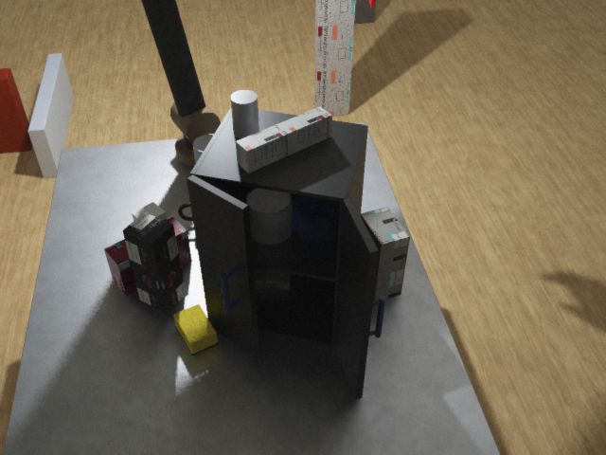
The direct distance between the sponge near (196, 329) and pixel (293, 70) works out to 7ft.
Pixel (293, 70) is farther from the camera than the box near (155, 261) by 7ft.
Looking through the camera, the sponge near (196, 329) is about 4ft away.
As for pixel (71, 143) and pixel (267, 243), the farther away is pixel (71, 143).
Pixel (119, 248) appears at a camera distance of 4ft.
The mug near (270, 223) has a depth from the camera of 4ft.
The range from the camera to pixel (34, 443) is 4ft.
